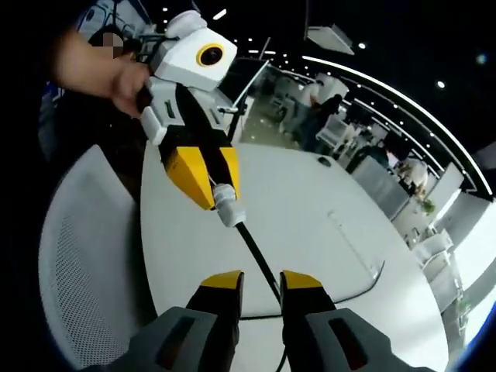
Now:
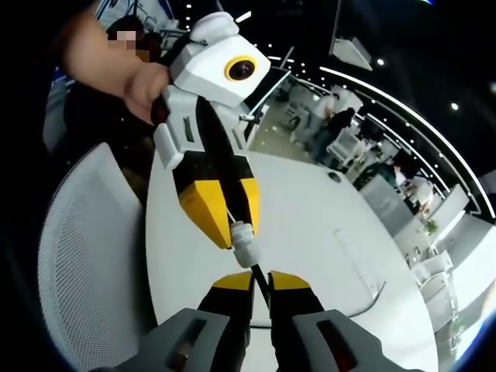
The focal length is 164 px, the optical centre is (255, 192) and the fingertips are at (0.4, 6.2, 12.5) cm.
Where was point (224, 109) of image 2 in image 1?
[201, 93]
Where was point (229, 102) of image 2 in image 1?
[205, 87]
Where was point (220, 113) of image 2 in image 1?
[197, 96]
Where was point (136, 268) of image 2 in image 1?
[134, 263]
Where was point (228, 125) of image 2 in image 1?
[205, 106]
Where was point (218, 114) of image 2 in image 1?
[195, 97]
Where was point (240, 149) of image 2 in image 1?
[218, 123]
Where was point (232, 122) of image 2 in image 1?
[209, 103]
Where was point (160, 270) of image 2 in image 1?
[156, 262]
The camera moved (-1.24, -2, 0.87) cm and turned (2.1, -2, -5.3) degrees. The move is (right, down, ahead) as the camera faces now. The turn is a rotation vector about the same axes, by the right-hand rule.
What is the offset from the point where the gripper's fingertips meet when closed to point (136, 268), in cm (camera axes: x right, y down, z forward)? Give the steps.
Same point in image 1: (134, 263)
Lens distortion: too large to triangulate
Depth ≈ 22.2 cm
Right of the camera ≈ -22.3 cm
Down from the camera ≈ 14.3 cm
Offset = (right, down, depth) - fingertips = (-22.3, 14.3, 22.2) - (0.4, 6.2, 12.5) = (-22.7, 8.1, 9.7) cm
Between the fingers? no
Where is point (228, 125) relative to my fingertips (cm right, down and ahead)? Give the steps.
Same point in image 1: (205, 106)
Lens distortion: too large to triangulate
Depth ≈ 13.8 cm
Right of the camera ≈ -2.5 cm
Down from the camera ≈ -6.0 cm
Offset = (right, down, depth) - fingertips = (-2.5, -6.0, 13.8) - (0.4, 6.2, 12.5) = (-2.9, -12.2, 1.3) cm
Between the fingers? no
